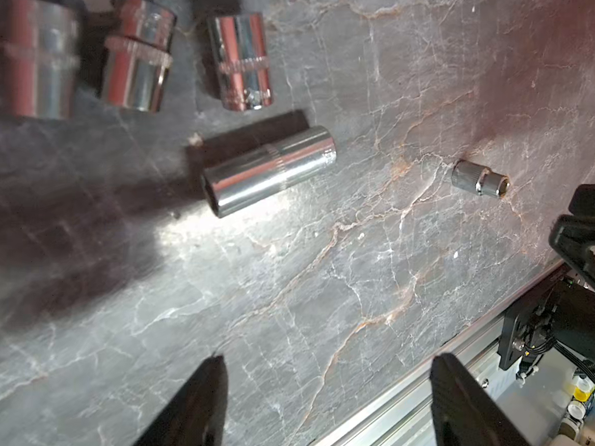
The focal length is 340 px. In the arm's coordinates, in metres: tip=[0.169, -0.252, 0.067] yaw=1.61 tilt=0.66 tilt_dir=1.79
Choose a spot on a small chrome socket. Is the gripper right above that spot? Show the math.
Small chrome socket: at (479, 178)
Spot straight below the gripper: (241, 269)
Gap right in the image ≈ 0.141 m
Gap up in the image ≈ 0.009 m
Image right, in the arm's axes = (cos(yaw), sin(yaw)) = (cos(1.61), sin(1.61)) = (-0.039, 0.999)
Image up, in the arm's axes = (-sin(yaw), cos(yaw)) = (-0.999, -0.039)
Move = gap right × image right + gap up × image up = 0.141 × (-0.039, 0.999) + 0.009 × (-0.999, -0.039) = (-0.014, 0.141) m
Target = tip + move = (0.169, -0.252) + (-0.014, 0.141) = (0.155, -0.111) m
Length of the move = √((-0.014)² + 0.141²) = 0.142 m
Lined up (within 0.02 m)? 0.142 ≥ 0.02, so no
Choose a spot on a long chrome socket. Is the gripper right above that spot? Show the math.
Long chrome socket: at (270, 170)
Spot straight below the gripper: (241, 269)
Gap right in the image ≈ 0.008 m
Gap up in the image ≈ 0.042 m
Image right, in the arm's axes = (cos(yaw), sin(yaw)) = (cos(1.61), sin(1.61)) = (-0.039, 0.999)
Image up, in the arm's axes = (-sin(yaw), cos(yaw)) = (-0.999, -0.039)
Move = gap right × image right + gap up × image up = 0.008 × (-0.039, 0.999) + 0.042 × (-0.999, -0.039) = (-0.042, 0.006) m
Target = tip + move = (0.169, -0.252) + (-0.042, 0.006) = (0.127, -0.246) m
Length of the move = √((-0.042)² + 0.006²) = 0.042 m
Lined up (within 0.02 m)? 0.042 ≥ 0.02, so no
